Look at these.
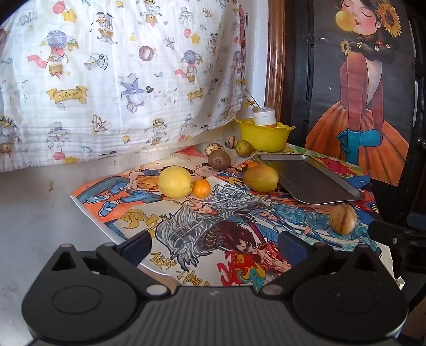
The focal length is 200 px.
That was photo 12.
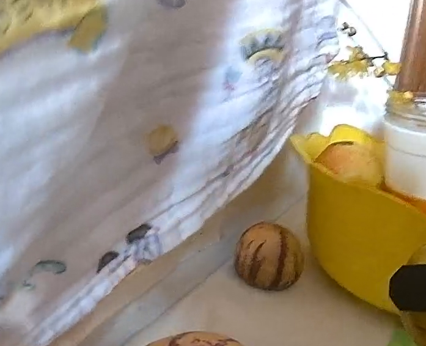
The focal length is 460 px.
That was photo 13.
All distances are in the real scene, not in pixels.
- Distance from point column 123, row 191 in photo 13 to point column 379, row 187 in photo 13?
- 21 centimeters
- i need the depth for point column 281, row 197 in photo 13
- 40 centimeters
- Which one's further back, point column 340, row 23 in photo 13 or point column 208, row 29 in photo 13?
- point column 340, row 23 in photo 13
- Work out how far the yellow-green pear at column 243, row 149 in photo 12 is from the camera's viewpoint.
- 58 centimeters
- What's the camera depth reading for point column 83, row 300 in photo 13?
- 16 centimeters
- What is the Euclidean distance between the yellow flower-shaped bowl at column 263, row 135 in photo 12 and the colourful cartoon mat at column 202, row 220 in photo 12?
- 45 centimeters
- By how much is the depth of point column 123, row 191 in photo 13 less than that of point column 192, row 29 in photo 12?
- 19 centimeters
